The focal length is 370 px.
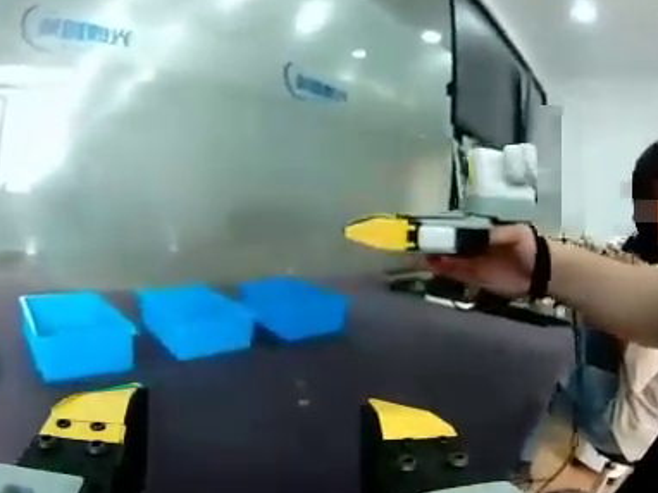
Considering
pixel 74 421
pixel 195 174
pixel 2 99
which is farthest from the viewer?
pixel 195 174

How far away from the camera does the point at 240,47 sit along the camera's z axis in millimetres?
763

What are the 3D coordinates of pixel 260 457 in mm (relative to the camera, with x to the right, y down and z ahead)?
(-47, 169, 253)

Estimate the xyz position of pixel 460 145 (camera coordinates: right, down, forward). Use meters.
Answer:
(0.365, -0.264, 0.922)

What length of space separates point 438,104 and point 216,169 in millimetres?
1088

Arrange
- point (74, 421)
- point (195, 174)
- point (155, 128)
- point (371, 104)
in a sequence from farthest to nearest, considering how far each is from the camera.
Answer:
point (371, 104), point (195, 174), point (155, 128), point (74, 421)

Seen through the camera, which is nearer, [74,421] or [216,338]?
[74,421]

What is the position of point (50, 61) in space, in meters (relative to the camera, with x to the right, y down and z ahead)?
(-0.503, -0.354, 0.471)

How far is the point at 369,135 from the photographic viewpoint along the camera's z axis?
114.2cm

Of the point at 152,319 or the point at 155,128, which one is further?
the point at 155,128

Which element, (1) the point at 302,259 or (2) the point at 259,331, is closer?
(2) the point at 259,331

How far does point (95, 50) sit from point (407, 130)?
3.496ft

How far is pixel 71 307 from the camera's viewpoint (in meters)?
0.400

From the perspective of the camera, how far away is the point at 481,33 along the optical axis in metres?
0.864

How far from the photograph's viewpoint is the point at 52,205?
0.535 meters

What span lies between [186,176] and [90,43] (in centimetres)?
35.8

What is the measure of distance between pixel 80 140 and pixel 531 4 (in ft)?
8.980

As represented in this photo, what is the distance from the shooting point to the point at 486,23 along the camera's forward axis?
2.044 meters

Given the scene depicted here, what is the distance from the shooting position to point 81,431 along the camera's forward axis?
6.7 centimetres

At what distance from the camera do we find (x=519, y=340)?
1.902 ft

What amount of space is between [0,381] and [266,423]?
0.910 ft

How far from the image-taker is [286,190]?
3.069 feet

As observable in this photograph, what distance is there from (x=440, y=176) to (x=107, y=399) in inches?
61.99
